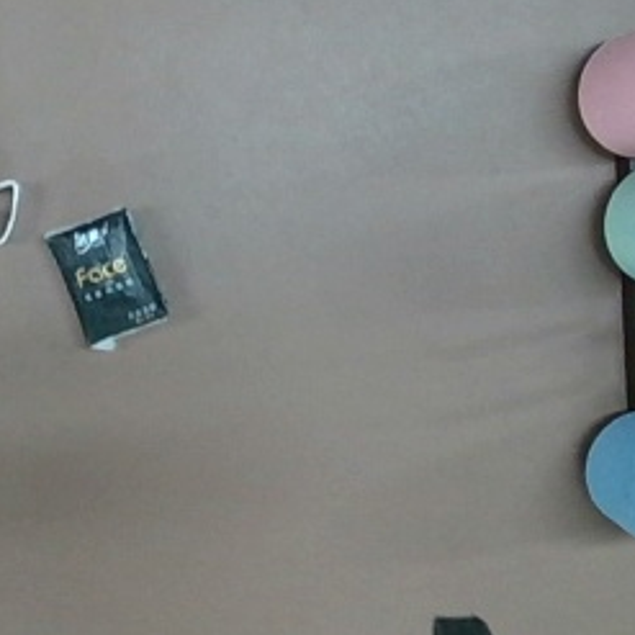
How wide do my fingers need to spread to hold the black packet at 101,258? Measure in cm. It's about 5.1 cm across.
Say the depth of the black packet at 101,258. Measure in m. Depth: 0.608 m.
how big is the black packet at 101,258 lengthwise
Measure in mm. About 72 mm, I think.
